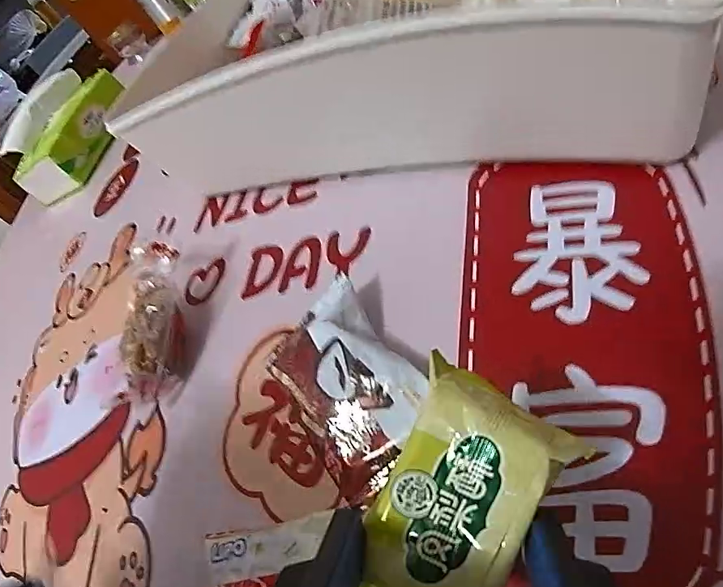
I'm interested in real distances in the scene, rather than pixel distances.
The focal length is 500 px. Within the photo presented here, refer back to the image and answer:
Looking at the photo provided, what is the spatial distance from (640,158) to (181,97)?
213mm

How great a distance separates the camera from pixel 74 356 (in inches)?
12.20

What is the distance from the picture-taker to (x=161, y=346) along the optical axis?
23.1 centimetres

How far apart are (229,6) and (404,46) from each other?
0.247 metres

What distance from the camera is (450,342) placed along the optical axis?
0.188m

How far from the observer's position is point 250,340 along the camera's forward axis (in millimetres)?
234

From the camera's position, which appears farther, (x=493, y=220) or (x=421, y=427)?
(x=493, y=220)

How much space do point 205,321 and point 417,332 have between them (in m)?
0.122

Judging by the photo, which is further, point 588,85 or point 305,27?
point 305,27

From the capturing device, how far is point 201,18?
1.042ft

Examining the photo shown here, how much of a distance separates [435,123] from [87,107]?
43.6 centimetres

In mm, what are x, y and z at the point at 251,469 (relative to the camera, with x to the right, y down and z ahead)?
(-49, 72, 198)

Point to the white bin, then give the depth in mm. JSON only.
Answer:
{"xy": [442, 84], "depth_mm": 187}

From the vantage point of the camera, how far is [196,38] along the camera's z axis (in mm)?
315

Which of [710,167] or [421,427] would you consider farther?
[710,167]

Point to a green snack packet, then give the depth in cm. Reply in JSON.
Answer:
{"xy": [463, 507], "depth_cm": 10.3}

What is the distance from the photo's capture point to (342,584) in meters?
0.087

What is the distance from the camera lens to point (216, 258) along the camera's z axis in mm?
280

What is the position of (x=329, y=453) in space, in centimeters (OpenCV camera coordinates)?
(-1.3, 6.1, 18.3)
